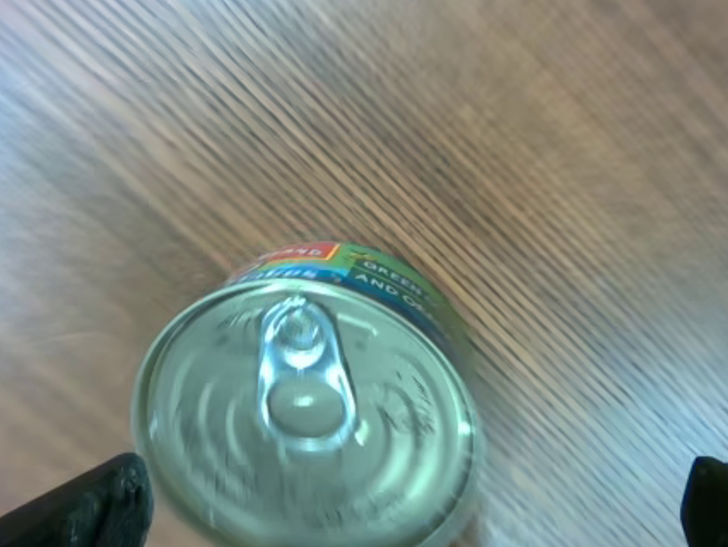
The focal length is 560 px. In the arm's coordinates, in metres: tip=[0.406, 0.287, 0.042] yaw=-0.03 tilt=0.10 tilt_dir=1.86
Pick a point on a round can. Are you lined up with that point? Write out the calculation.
Round can: pixel (310, 440)
Where the gripper would land: (420, 408)
Gap right in the image: about -0.024 m
Gap up in the image: about -0.010 m
Image right, in the arm's axes = (cos(yaw), sin(yaw)) = (cos(-0.03), sin(-0.03)) = (1.000, -0.030)
Image up, in the arm's axes = (-sin(yaw), cos(yaw)) = (0.030, 1.000)
Move = gap right * image right + gap up * image up = -0.024 * (1.000, -0.030) + (-0.010) * (0.030, 1.000) = (-0.024, -0.009) m
Goal = tip + move = (0.406, 0.287) + (-0.024, -0.009) = (0.382, 0.278) m
Distance to move = sqrt((-0.024)^2 + (-0.009)^2) = 0.026 m
Lined up (within 0.02 m)? 0.026 >= 0.02, so no
